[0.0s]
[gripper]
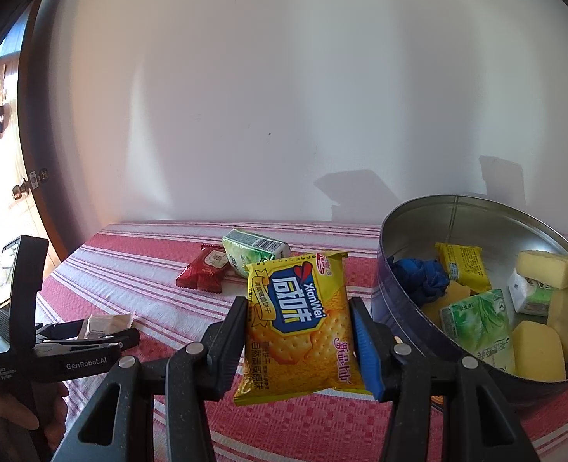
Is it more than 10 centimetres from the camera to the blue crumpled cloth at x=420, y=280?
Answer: Yes
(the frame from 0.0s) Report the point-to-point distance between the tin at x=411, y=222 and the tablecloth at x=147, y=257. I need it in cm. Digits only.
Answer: 38.8
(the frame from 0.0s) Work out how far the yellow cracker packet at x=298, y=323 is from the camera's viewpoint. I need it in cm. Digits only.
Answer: 10.2
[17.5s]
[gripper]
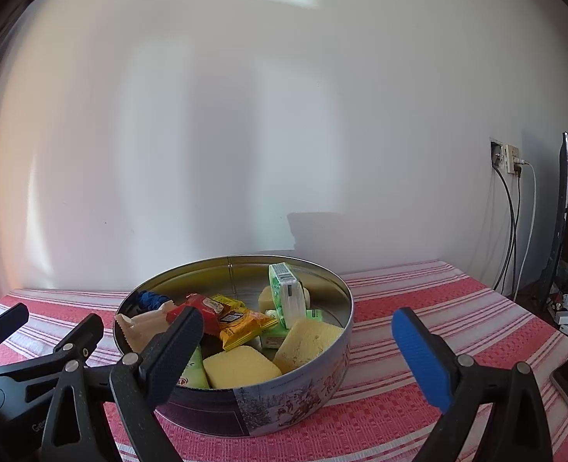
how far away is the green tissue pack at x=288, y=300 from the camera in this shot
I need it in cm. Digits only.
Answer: 21.4
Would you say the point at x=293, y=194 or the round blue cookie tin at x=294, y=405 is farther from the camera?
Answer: point at x=293, y=194
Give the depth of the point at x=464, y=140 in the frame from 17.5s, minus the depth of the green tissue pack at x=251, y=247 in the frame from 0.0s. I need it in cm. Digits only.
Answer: 11.3
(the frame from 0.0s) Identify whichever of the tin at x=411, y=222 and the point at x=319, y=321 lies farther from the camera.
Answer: tin at x=411, y=222
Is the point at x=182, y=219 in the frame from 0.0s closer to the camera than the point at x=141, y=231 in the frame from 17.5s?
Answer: No
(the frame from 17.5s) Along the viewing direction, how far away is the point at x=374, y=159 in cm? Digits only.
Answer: 33.7
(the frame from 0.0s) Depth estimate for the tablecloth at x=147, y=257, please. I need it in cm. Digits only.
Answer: 33.9
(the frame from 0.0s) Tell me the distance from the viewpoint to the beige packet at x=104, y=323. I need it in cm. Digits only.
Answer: 18.1
